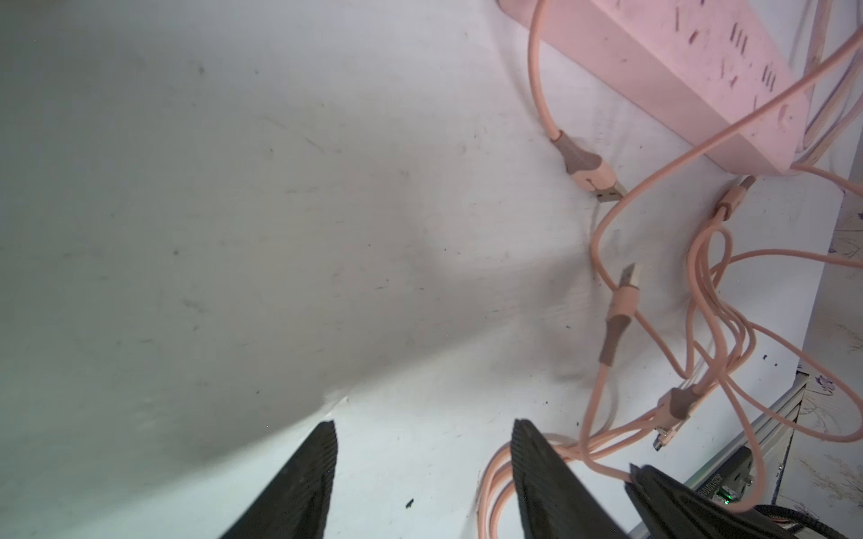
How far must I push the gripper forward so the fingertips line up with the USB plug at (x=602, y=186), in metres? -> 0.074
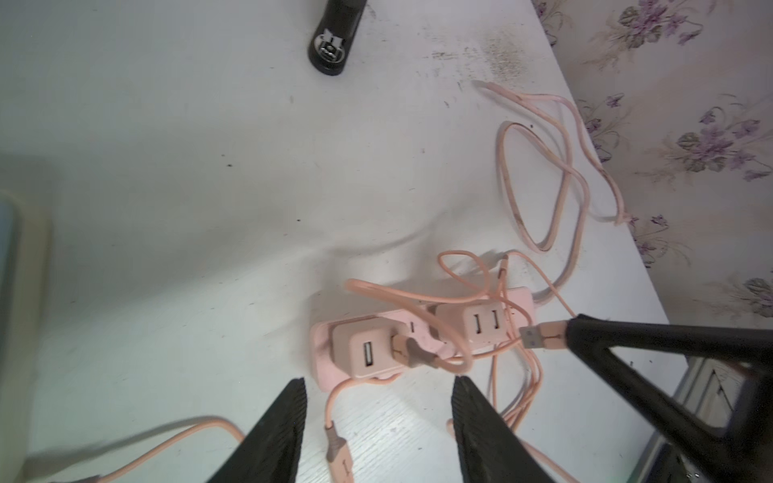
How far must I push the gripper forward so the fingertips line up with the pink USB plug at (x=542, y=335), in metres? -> 0.058
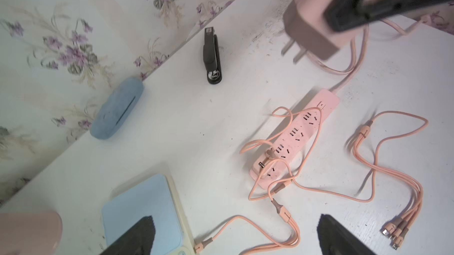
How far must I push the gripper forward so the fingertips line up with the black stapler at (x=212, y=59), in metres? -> 0.335
